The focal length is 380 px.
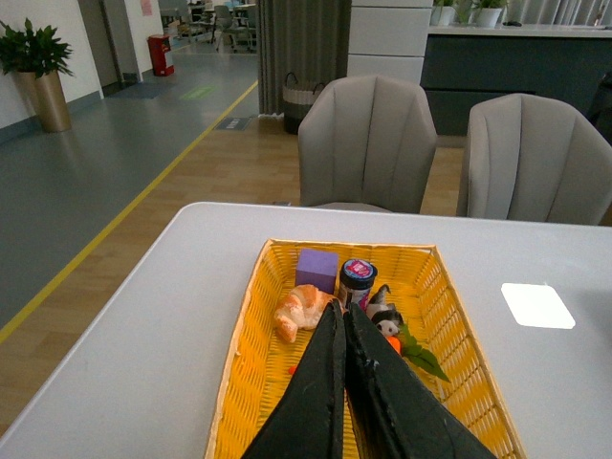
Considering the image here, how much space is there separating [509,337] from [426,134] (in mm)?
661

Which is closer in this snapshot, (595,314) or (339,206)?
(595,314)

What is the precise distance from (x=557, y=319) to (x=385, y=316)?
0.284m

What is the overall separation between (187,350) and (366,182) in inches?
33.74

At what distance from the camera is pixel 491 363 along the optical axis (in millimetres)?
500

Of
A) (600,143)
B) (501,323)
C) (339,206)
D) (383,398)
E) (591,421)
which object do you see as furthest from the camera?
(339,206)

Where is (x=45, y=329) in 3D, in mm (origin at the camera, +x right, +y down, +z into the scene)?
(-1039, 377, 1507)

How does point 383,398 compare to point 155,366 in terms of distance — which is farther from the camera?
point 155,366

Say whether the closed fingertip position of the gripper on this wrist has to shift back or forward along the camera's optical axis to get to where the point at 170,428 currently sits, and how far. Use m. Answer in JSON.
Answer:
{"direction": "forward", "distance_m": 0.320}

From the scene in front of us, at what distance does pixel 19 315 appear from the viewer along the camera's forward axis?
5.033ft

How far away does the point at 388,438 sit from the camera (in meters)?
0.062

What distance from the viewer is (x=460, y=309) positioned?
0.491 metres

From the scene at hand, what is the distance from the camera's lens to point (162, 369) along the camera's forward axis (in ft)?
1.615

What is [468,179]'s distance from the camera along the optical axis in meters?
1.024

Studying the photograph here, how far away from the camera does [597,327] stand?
22.22 inches

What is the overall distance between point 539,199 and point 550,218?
68mm

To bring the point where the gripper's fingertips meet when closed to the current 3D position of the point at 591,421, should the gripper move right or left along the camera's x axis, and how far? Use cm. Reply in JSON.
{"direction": "right", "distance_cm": 31.8}

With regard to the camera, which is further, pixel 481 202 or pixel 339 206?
pixel 339 206

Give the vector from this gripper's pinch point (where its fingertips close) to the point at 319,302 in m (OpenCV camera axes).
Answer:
(0.010, 0.070, 0.416)

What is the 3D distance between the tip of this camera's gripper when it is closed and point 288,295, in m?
0.423

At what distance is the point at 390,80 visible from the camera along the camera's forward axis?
1.092 m

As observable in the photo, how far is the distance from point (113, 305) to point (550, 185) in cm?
109.0

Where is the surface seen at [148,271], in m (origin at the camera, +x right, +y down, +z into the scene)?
(-0.279, 0.064, 0.675)

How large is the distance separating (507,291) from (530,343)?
11.6 centimetres

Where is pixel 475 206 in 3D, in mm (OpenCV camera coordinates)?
(461, -79, 1031)

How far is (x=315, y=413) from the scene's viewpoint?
62mm

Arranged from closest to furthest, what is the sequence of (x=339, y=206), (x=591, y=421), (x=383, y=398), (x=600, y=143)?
1. (x=383, y=398)
2. (x=591, y=421)
3. (x=600, y=143)
4. (x=339, y=206)
